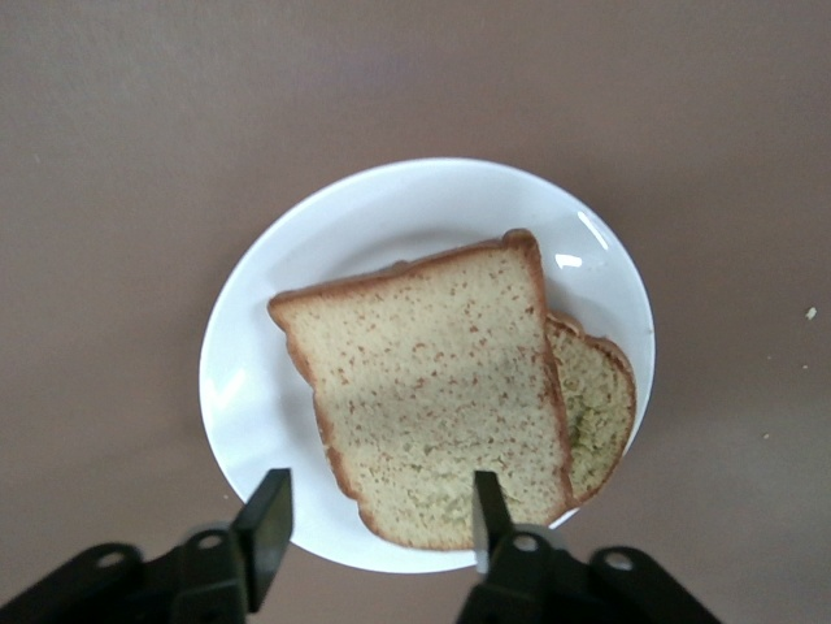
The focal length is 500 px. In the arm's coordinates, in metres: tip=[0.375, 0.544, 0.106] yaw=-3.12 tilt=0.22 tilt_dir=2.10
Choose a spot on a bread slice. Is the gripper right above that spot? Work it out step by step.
Bread slice: at (425, 358)
Going straight down, the gripper lands at: (376, 399)
Gap right in the image ≈ 0.021 m
Gap up in the image ≈ 0.020 m
Image right, in the arm's axes = (cos(yaw), sin(yaw)) = (cos(-3.12), sin(-3.12)) = (-1.000, -0.022)
Image up, in the arm's axes = (-sin(yaw), cos(yaw)) = (0.022, -1.000)
Move = gap right · image right + gap up · image up = 0.021 · (-1.000, -0.022) + 0.020 · (0.022, -1.000) = (-0.021, -0.020) m
Goal = tip + move = (0.375, 0.544) + (-0.021, -0.020) = (0.354, 0.524) m
Length of the move = √((-0.021)² + (-0.020)²) = 0.029 m
Lined up (within 0.02 m)? 0.029 ≥ 0.02, so no
